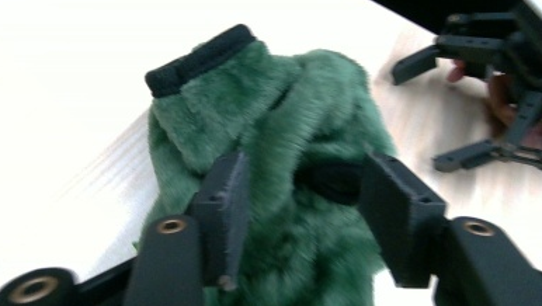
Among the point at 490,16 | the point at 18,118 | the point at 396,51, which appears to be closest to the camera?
the point at 18,118

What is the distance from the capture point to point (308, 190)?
169 millimetres

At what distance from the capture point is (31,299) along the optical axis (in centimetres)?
5.1

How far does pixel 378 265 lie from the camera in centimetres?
16.0

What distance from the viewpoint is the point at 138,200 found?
18.0 cm

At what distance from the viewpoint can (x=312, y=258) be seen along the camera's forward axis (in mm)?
155

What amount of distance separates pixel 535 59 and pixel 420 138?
9.3 centimetres

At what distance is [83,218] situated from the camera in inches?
6.65

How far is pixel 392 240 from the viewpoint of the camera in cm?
8.1

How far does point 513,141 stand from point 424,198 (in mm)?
182

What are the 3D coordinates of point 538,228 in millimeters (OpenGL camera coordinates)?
(212, -60, -234)

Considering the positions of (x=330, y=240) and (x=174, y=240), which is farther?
(x=330, y=240)

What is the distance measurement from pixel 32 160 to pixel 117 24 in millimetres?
132

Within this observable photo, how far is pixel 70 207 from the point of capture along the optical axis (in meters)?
0.170

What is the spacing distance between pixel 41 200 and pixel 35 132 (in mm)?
47

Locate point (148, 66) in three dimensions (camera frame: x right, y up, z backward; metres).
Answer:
(-0.094, 0.066, -0.235)

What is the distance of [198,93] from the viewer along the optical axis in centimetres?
15.8

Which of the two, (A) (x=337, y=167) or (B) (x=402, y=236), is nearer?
(B) (x=402, y=236)

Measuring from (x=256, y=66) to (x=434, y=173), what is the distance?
0.562ft

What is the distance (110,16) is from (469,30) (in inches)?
11.93

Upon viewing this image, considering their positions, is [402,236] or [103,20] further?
[103,20]

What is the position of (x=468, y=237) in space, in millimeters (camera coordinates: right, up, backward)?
(42, -18, -63)

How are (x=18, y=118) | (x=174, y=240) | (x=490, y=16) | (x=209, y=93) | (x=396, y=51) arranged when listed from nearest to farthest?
(x=174, y=240), (x=209, y=93), (x=18, y=118), (x=490, y=16), (x=396, y=51)
